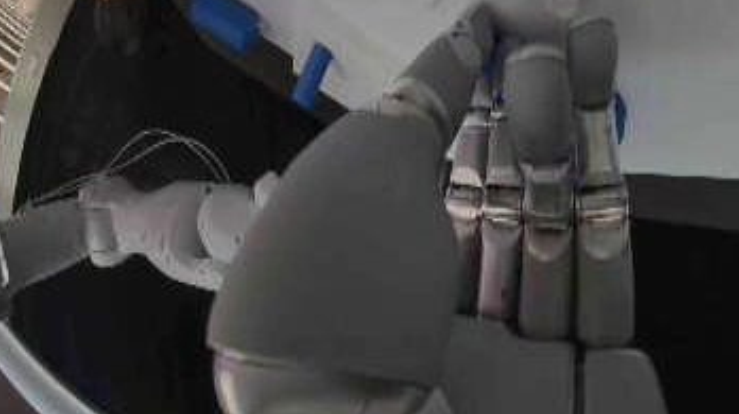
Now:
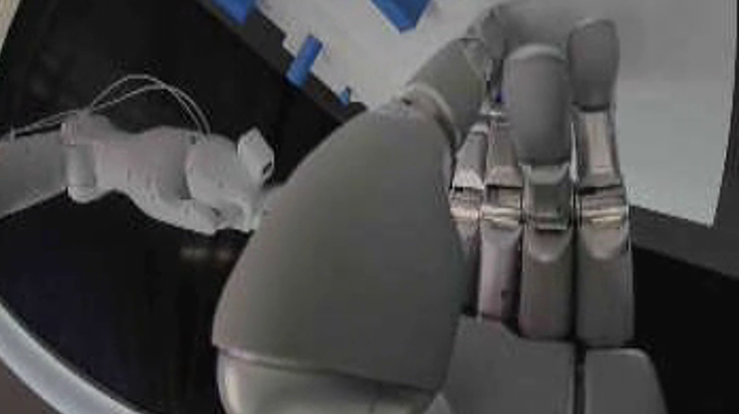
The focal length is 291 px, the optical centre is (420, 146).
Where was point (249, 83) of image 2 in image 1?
[273, 125]
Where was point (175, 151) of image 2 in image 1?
[190, 206]
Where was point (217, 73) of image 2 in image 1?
[239, 119]
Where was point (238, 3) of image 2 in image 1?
[236, 28]
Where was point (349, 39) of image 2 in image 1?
[363, 40]
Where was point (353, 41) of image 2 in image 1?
[369, 42]
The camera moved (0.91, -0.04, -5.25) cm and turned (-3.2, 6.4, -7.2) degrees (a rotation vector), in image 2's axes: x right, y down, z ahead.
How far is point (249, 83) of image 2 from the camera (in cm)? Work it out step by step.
Match in image 1: (273, 125)
Lens distortion: too large to triangulate
Estimated depth ≈ 87.7 cm
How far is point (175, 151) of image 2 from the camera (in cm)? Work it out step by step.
Match in image 1: (190, 206)
Lens distortion: too large to triangulate
Estimated depth ≈ 28.8 cm
